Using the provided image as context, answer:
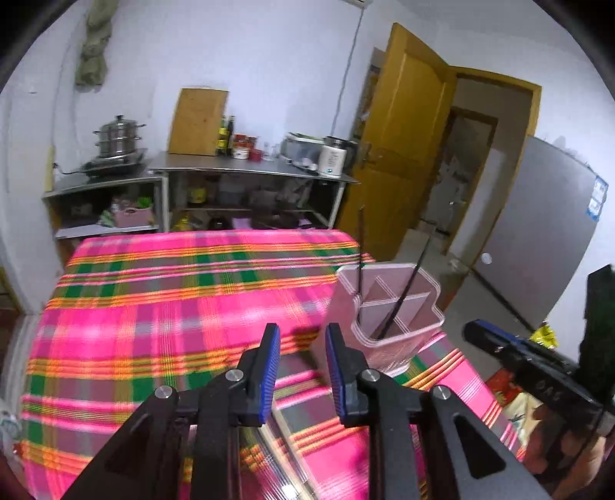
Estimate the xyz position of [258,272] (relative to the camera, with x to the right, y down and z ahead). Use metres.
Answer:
(-0.090, 0.008, 0.459)

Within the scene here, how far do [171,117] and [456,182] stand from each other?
399.9cm

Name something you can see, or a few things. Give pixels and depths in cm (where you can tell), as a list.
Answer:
- yellow door [403, 127]: 134.7 cm
- grey fridge [546, 231]
- pink plastic utensil holder [399, 308]: 29.2 cm
- steamer pot [117, 135]
- plaid tablecloth [161, 300]: 33.7 cm
- steel counter [246, 165]: 116.4 cm

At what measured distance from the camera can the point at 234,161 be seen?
3.926 feet

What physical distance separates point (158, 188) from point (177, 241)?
0.686 metres

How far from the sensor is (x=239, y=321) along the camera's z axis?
0.347m

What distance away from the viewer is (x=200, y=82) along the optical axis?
39.56 inches

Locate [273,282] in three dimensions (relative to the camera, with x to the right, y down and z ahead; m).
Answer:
(-0.059, 0.025, 0.444)

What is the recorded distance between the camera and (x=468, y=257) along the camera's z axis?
2475 millimetres

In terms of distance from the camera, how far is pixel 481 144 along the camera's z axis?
2.152 meters

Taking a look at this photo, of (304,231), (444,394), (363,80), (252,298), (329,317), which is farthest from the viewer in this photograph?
(363,80)

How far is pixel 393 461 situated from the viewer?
4.2 cm

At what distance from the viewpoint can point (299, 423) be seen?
0.783 feet

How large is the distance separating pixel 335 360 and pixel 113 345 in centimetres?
33.1

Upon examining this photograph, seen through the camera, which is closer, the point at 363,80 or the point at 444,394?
the point at 444,394

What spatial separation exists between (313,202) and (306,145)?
479 millimetres

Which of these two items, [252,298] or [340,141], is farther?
[340,141]

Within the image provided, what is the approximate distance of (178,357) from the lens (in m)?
0.269
